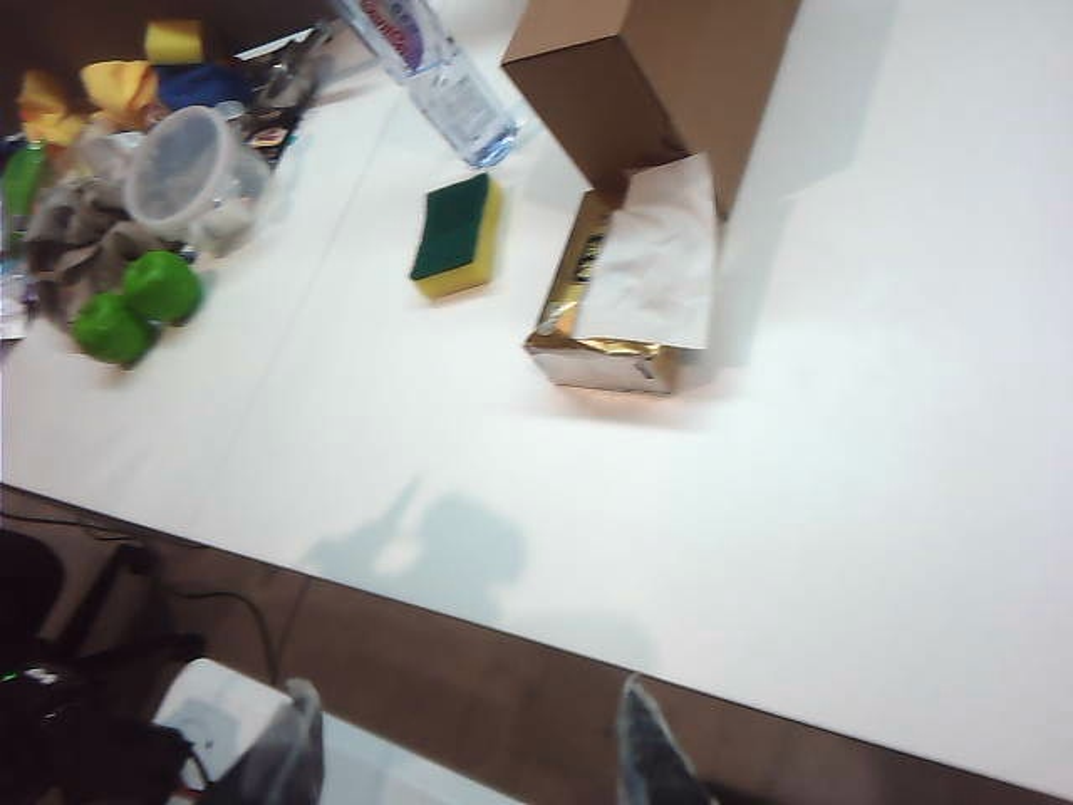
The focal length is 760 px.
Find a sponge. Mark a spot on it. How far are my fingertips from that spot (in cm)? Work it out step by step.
Where the fingertips would meet: pixel (474, 696), depth ~ 9.6 cm
Sponge: pixel (456, 250), depth ~ 66.4 cm
Ahead = object depth - fingertip depth = 66.4 - 9.6 = 56.8 cm
Right of the fingertips ~ -6.9 cm
Down from the fingertips ~ -16.7 cm
Straight-line distance = sqrt(ahead**2 + right**2 + down**2) = sqrt(56.8**2 + (-6.9)**2 + (-16.7)**2) = 59.6 cm
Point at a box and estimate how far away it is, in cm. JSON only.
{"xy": [634, 83], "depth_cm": 45.9}
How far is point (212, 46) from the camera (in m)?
1.09
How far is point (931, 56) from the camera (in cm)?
53.0
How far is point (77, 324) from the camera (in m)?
0.90
